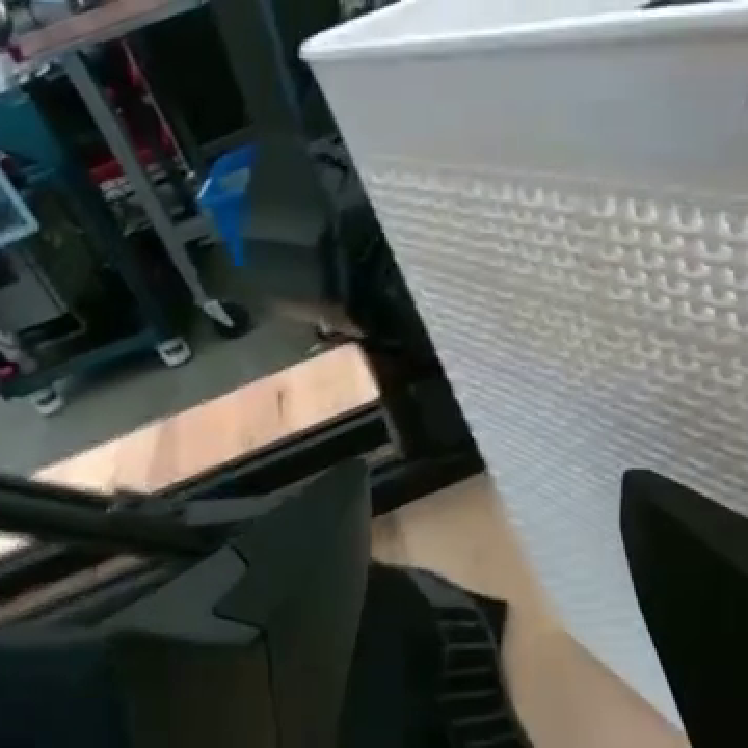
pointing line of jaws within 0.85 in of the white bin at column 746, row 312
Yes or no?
No
